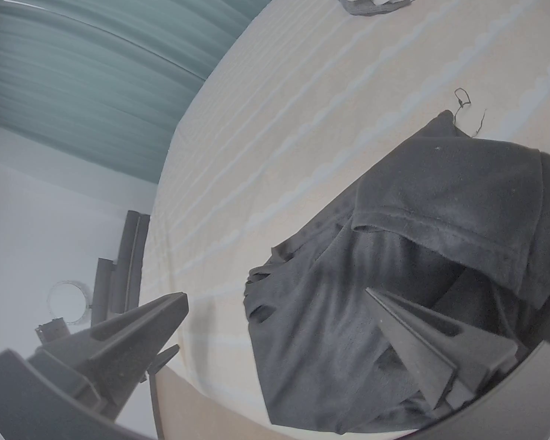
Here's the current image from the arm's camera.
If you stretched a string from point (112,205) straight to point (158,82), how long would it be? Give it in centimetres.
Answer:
153.6
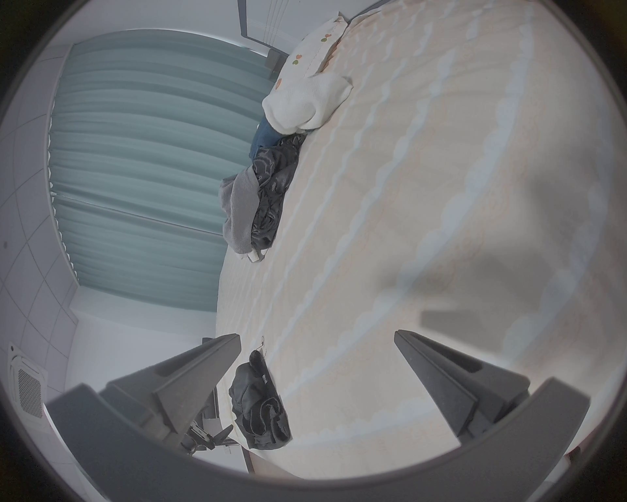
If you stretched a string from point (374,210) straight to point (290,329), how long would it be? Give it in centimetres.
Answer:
20.0
